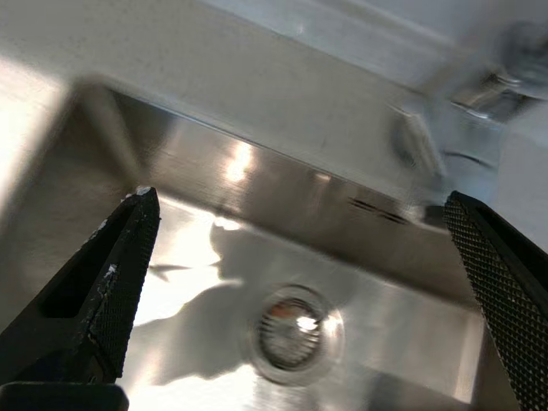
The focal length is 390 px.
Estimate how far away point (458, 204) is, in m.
0.116
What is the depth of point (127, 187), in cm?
45.1
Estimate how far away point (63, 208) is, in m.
0.323
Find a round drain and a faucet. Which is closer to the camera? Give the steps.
Round drain: pixel (296, 326), depth ≈ 47.3 cm
Faucet: pixel (453, 124), depth ≈ 21.8 cm
Compare the depths: 21.8 < 47.3
Closer to the camera: faucet
